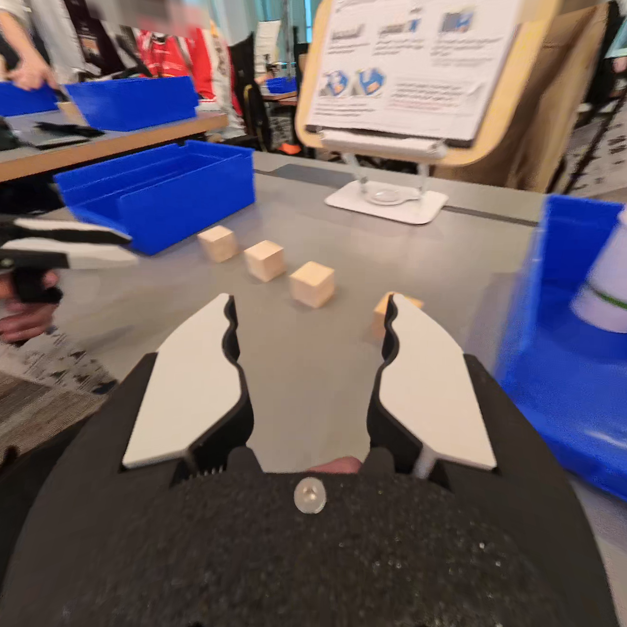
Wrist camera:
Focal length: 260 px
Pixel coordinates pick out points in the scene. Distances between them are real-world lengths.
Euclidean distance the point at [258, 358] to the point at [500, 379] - 21.9 centimetres
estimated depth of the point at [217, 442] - 6.6 centimetres
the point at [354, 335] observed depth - 30.5 centimetres
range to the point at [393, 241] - 45.2 centimetres
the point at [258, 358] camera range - 28.7 centimetres
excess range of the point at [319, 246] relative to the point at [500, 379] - 25.5 centimetres
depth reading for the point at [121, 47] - 89.0 centimetres
